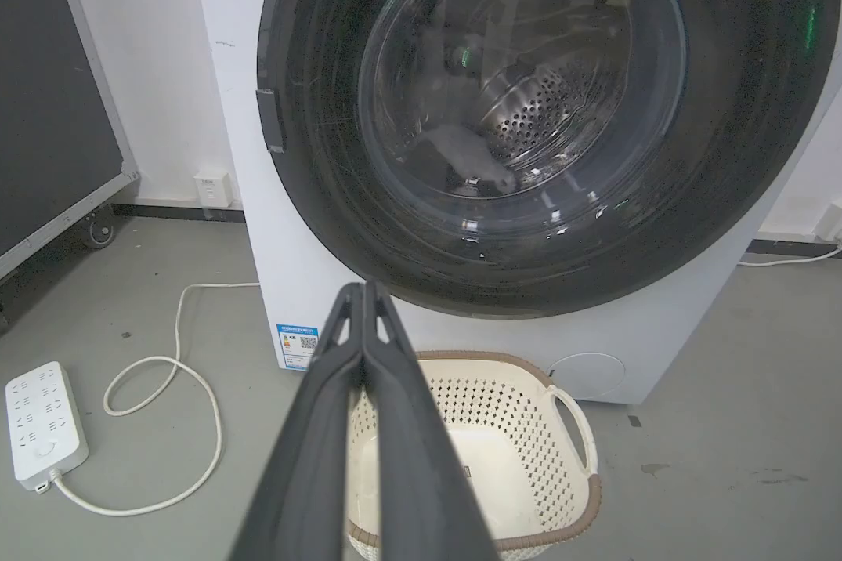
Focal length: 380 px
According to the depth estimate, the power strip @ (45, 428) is 0.61 metres from the camera.
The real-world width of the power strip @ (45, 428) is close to 0.11 metres.
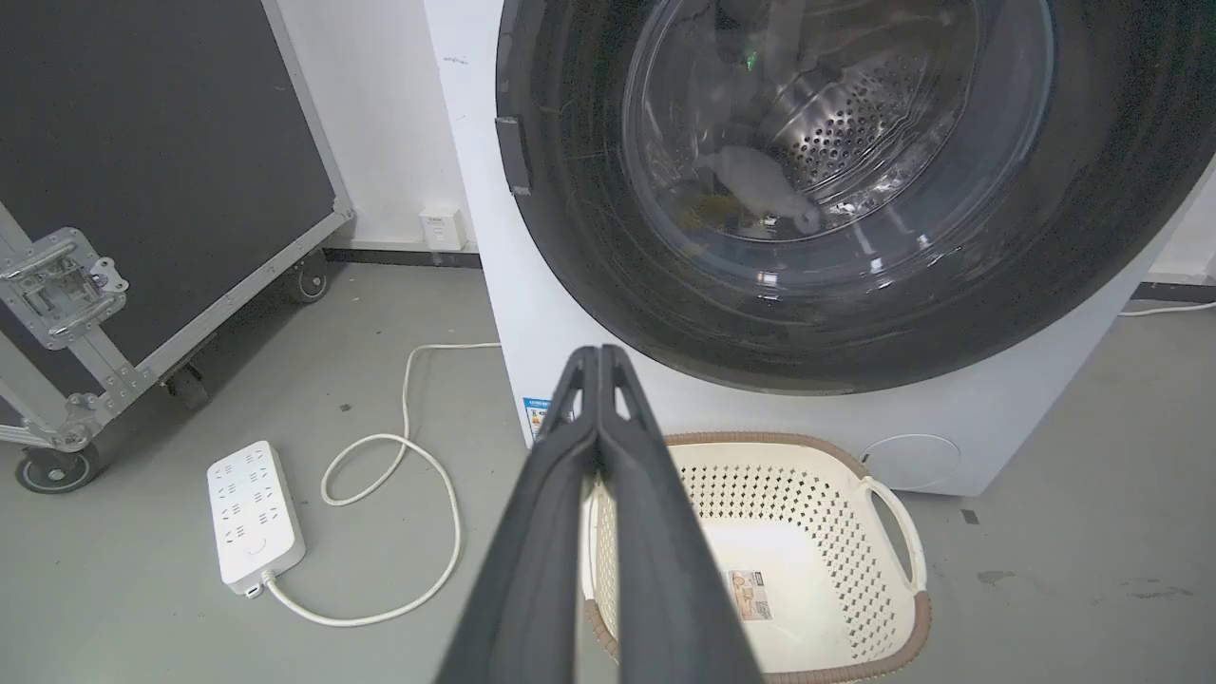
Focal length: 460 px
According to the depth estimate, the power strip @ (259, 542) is 0.61 metres from the camera.
